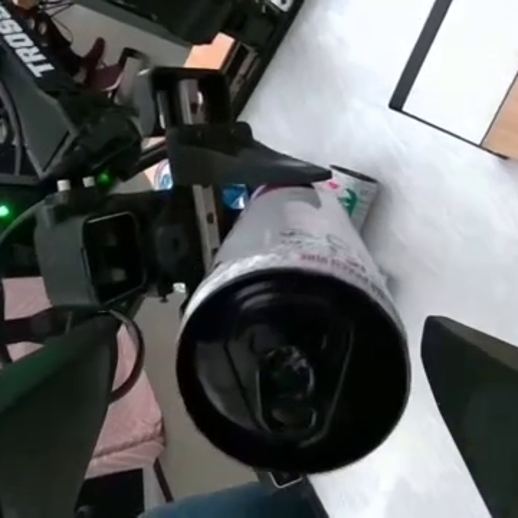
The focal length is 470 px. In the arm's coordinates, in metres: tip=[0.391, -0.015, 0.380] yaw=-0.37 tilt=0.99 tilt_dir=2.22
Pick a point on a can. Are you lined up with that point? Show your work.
Can: at (294, 361)
Spot straight below the gripper: (287, 338)
Error right in the picture ≈ 0.000 m
Error up in the picture ≈ -0.005 m
Picture right, in the arm's axes = (cos(yaw), sin(yaw)) = (cos(-0.37), sin(-0.37)) = (0.932, -0.362)
Picture up, in the arm's axes = (-sin(yaw), cos(yaw)) = (0.362, 0.932)
Move = error right × picture right + error up × picture up = 0.000 × (0.932, -0.362) + (-0.005) × (0.362, 0.932) = (-0.002, -0.005) m
Goal = tip + move = (0.391, -0.015) + (-0.002, -0.005) = (0.389, -0.020) m
Length of the move = √((-0.002)² + (-0.005)²) = 0.005 m
Lined up (within 0.02 m)? 0.005 < 0.02, so yes
